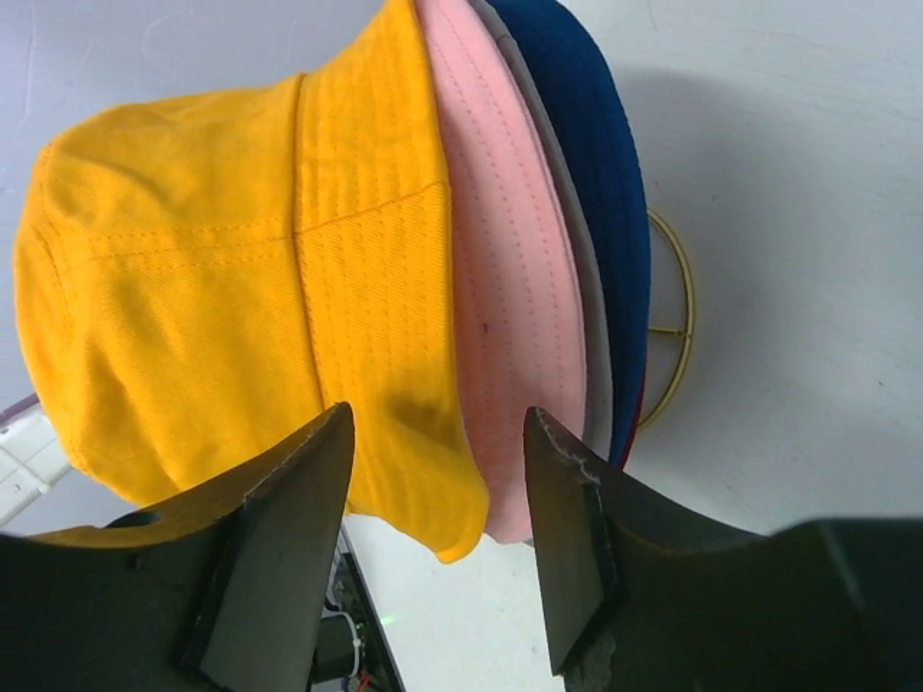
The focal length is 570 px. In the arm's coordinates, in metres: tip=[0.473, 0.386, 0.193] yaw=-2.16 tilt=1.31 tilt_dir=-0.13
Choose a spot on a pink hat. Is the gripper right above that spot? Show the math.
Pink hat: pixel (521, 349)
Spot straight below the gripper: (788, 429)
Offset right in the picture ≈ -0.001 m
Offset up in the picture ≈ 0.021 m
Picture right, in the arm's axes = (cos(yaw), sin(yaw)) = (cos(-2.16), sin(-2.16)) = (-0.556, -0.831)
Picture up, in the arm's axes = (-sin(yaw), cos(yaw)) = (0.831, -0.556)
Move = offset right × picture right + offset up × picture up = -0.001 × (-0.556, -0.831) + 0.021 × (0.831, -0.556) = (0.018, -0.011) m
Target = tip + move = (0.473, 0.386) + (0.018, -0.011) = (0.491, 0.375) m
Distance to move = √(0.018² + (-0.011)²) = 0.021 m
Lined up (within 0.02 m)? 0.021 ≥ 0.02, so no
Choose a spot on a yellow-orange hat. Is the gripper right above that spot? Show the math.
Yellow-orange hat: pixel (232, 263)
Spot straight below the gripper: (788, 429)
Offset right in the picture ≈ -0.043 m
Offset up in the picture ≈ 0.046 m
Picture right, in the arm's axes = (cos(yaw), sin(yaw)) = (cos(-2.16), sin(-2.16)) = (-0.556, -0.831)
Picture up, in the arm's axes = (-sin(yaw), cos(yaw)) = (0.831, -0.556)
Move = offset right × picture right + offset up × picture up = -0.043 × (-0.556, -0.831) + 0.046 × (0.831, -0.556) = (0.062, 0.010) m
Target = tip + move = (0.473, 0.386) + (0.062, 0.010) = (0.535, 0.396) m
Distance to move = √(0.062² + 0.010²) = 0.063 m
Lined up (within 0.02 m)? 0.063 ≥ 0.02, so no
